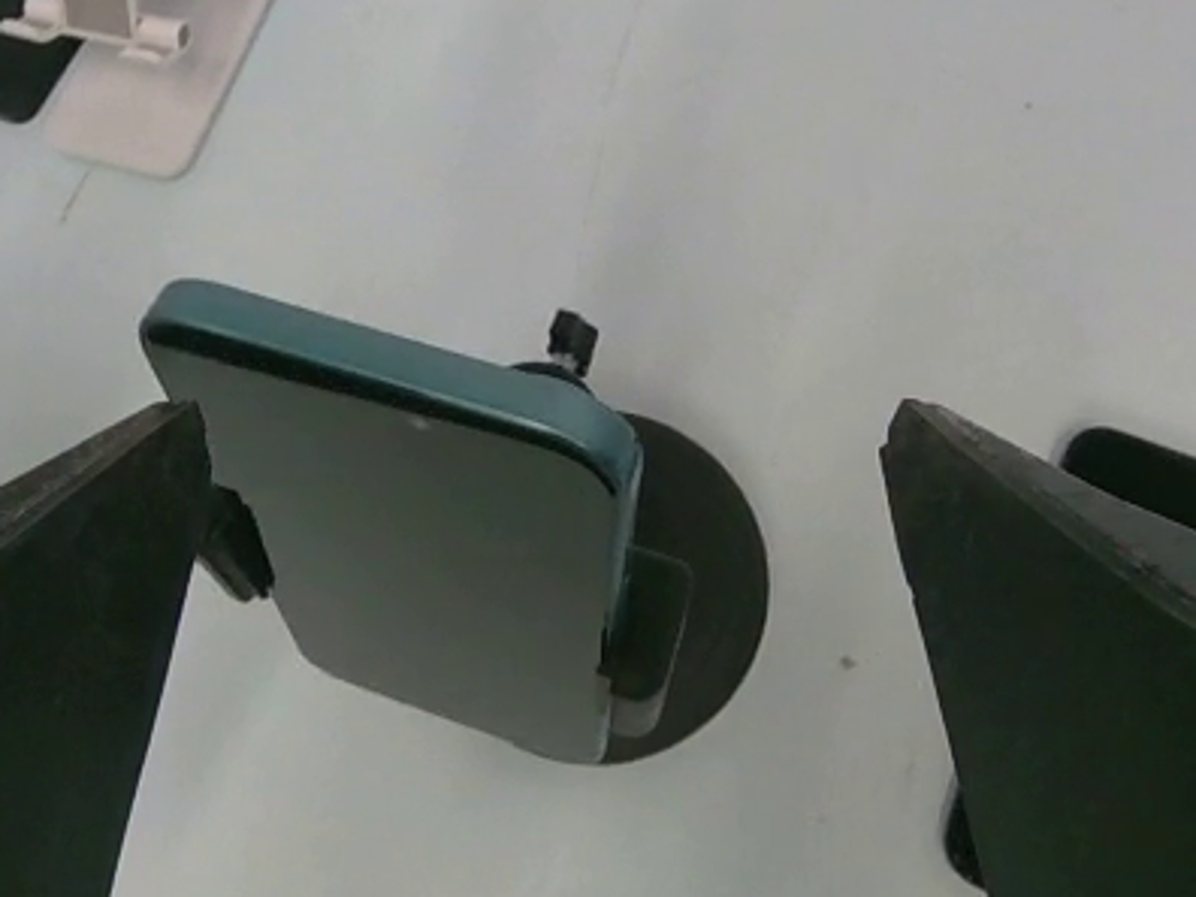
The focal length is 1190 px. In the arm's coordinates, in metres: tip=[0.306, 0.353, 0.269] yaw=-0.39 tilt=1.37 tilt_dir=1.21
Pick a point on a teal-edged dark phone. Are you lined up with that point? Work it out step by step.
Teal-edged dark phone: at (439, 496)
Going straight down, the gripper lands at: (541, 434)
Gap right in the image ≈ -0.018 m
Gap up in the image ≈ 0.000 m
Image right, in the arm's axes = (cos(yaw), sin(yaw)) = (cos(-0.39), sin(-0.39)) = (0.925, -0.380)
Image up, in the arm's axes = (-sin(yaw), cos(yaw)) = (0.380, 0.925)
Move = gap right * image right + gap up * image up = -0.018 * (0.925, -0.380) + 0.000 * (0.380, 0.925) = (-0.017, 0.007) m
Goal = tip + move = (0.306, 0.353) + (-0.017, 0.007) = (0.289, 0.360) m
Length of the move = sqrt((-0.017)^2 + 0.007^2) = 0.018 m
Lined up (within 0.02 m)? 0.018 < 0.02, so yes
